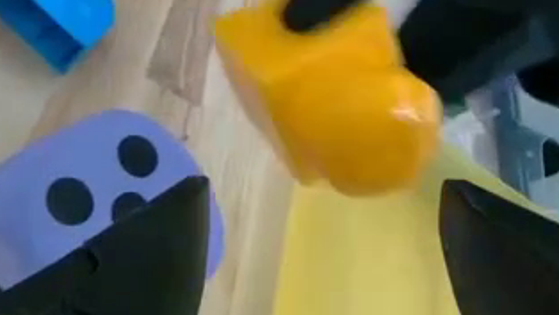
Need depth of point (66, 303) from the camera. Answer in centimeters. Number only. 6.2
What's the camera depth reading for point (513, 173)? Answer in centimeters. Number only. 53.7
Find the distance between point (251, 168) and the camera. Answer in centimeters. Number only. 36.2
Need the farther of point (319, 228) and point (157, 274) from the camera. point (319, 228)
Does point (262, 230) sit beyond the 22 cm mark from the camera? yes
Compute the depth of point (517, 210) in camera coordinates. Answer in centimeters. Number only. 9.1
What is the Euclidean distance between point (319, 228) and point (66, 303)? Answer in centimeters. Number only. 31.3
